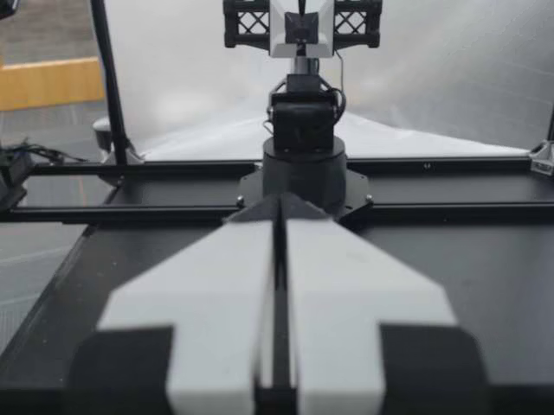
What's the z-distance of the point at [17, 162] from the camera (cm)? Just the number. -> 87.1
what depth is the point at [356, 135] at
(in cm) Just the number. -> 113.3
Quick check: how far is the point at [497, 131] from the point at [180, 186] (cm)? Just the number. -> 61.6
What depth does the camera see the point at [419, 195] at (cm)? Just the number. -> 88.2
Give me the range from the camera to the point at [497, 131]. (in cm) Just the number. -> 106.8
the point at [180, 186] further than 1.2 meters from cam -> No
